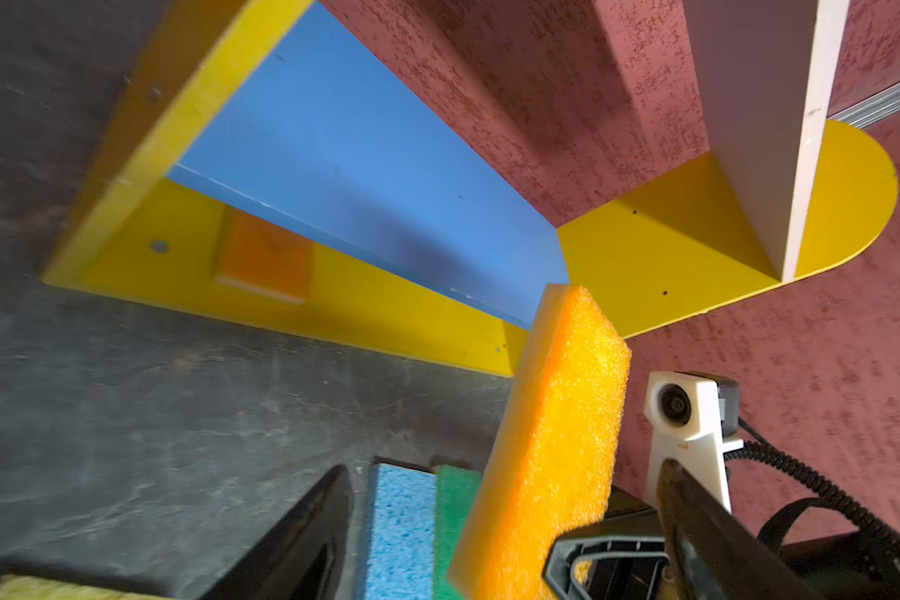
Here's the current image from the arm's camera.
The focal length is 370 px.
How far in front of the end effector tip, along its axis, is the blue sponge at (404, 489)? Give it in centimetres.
About 17.0 centimetres
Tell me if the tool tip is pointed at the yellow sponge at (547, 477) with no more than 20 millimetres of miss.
No
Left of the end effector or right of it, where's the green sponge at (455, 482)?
Left
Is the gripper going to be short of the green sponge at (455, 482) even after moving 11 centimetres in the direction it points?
Yes
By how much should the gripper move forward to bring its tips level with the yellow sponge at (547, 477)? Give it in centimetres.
About 3.6 centimetres
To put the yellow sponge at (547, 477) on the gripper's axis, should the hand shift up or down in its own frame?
Down
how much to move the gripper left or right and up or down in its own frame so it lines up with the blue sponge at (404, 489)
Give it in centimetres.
Left: 9.3 centimetres and down: 24.7 centimetres
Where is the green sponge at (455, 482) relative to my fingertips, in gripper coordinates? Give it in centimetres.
Left: 5.0 centimetres, down: 28.5 centimetres and forward: 20.3 centimetres
